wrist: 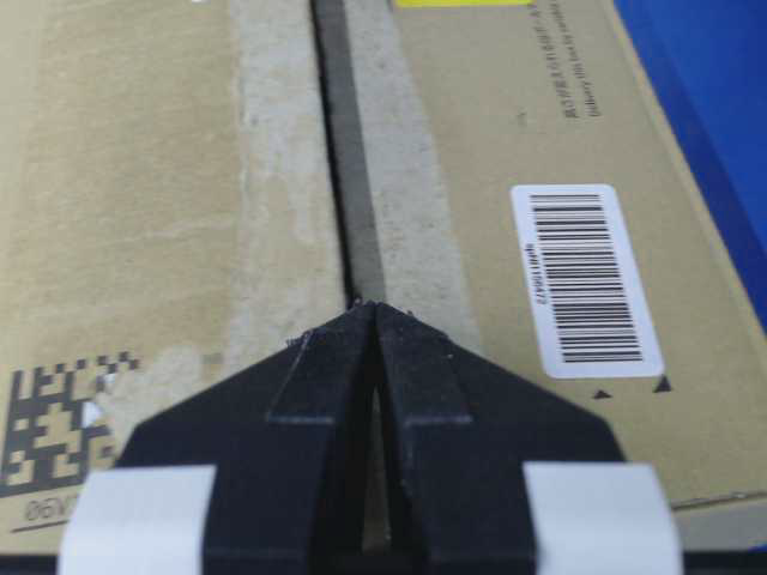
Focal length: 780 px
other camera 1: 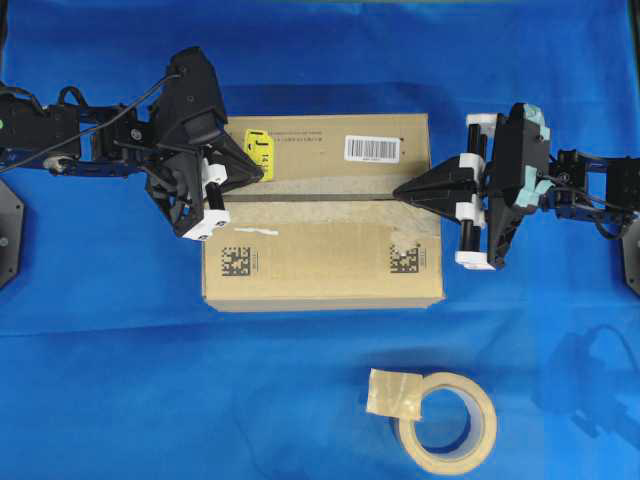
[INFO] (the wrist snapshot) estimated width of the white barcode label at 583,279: 25 mm
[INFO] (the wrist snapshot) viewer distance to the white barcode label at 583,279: 165 mm
